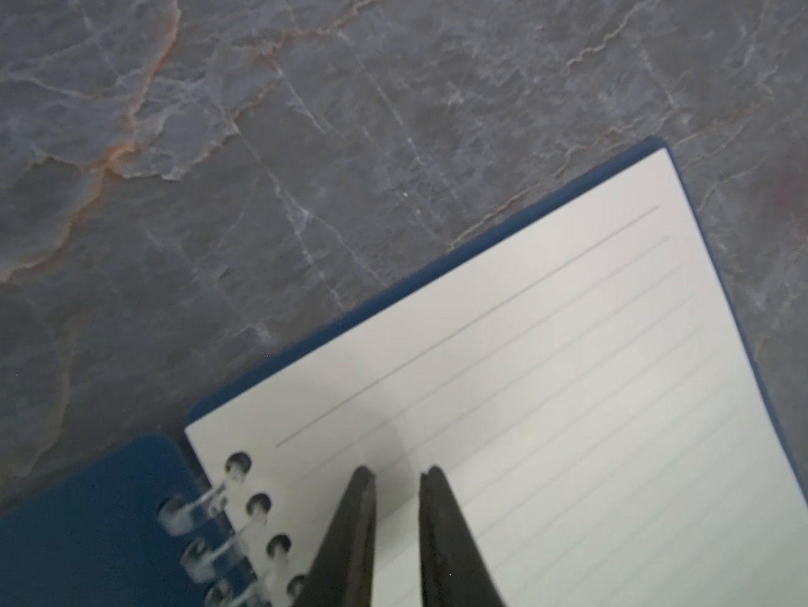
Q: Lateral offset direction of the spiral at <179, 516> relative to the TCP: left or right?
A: left
